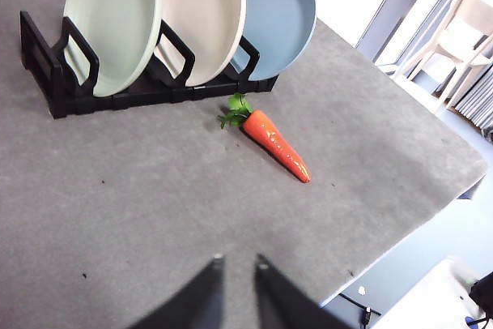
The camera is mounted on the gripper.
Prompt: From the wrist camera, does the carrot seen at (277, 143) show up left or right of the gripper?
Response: Right.

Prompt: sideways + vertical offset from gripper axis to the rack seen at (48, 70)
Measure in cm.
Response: Left 23.5 centimetres, up 5.3 centimetres.

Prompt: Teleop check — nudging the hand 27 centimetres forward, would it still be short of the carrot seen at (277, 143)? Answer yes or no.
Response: Yes.

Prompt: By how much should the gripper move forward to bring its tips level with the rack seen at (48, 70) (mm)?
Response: 362 millimetres.

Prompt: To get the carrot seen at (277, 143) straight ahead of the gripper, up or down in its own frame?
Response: Down.

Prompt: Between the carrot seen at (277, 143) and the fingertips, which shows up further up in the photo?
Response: The carrot seen at (277, 143).

